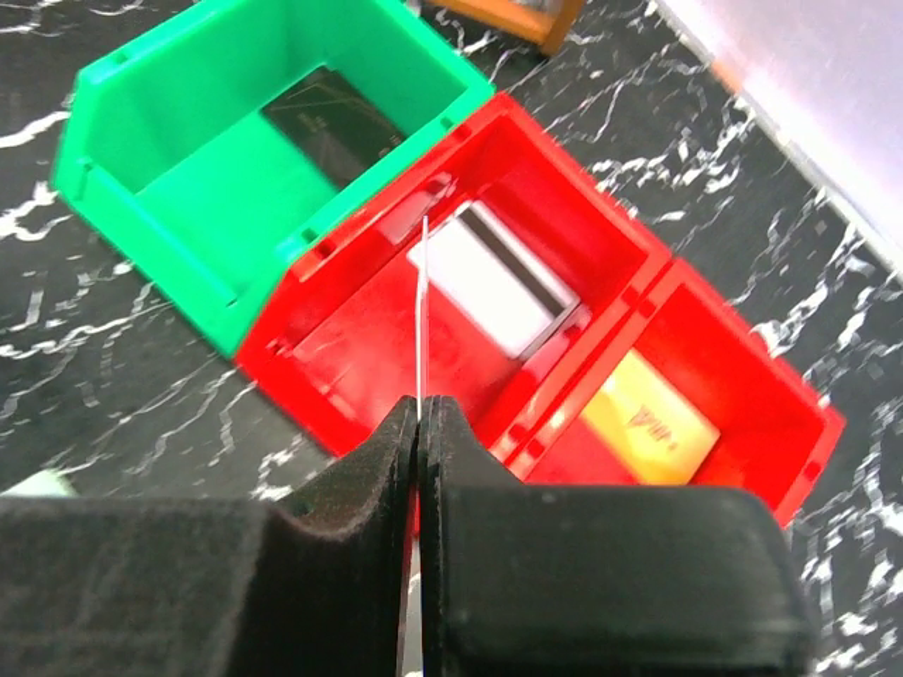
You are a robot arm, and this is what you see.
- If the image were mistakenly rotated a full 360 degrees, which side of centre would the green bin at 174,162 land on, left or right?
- left
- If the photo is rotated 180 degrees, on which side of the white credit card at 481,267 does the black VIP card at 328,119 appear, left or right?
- right
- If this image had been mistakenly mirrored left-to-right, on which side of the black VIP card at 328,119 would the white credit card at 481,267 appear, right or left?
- left
